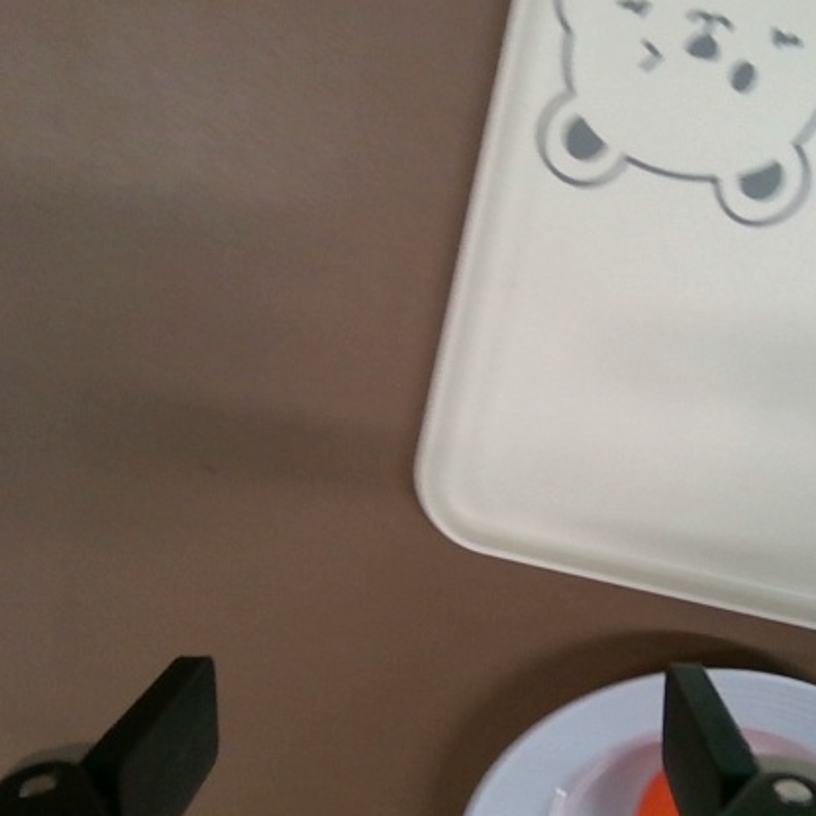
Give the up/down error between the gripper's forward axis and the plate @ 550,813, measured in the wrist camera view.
down 5.1 inches
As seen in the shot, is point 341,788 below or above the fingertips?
below
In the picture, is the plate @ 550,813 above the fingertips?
no
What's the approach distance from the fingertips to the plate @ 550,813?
around 6.5 inches
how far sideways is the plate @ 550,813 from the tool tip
right 1.5 inches
